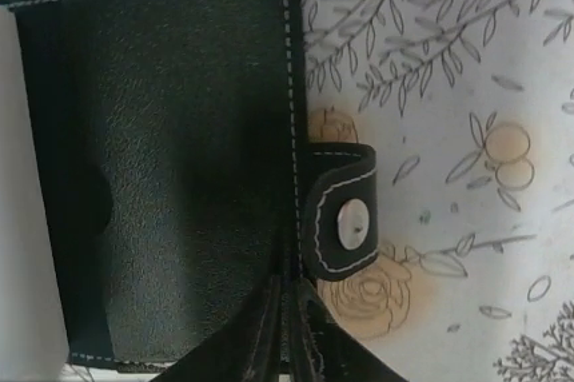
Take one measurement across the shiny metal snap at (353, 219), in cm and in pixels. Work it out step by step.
Actual size ≈ 1.1 cm
Edges: (353, 199), (353, 249)
Apparent size = 249 - 199 = 50 px
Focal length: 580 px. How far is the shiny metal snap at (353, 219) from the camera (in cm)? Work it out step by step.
Distance from the camera = focal length * actual size / apparent size = 580 * 1.1 / 50 = 12.8 cm
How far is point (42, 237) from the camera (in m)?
0.160
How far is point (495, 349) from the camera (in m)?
0.150
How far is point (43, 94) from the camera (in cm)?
15.3
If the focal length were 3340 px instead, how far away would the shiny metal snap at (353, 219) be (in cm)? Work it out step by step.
Distance from the camera = focal length * actual size / apparent size = 3340 * 1.1 / 50 = 73.5 cm
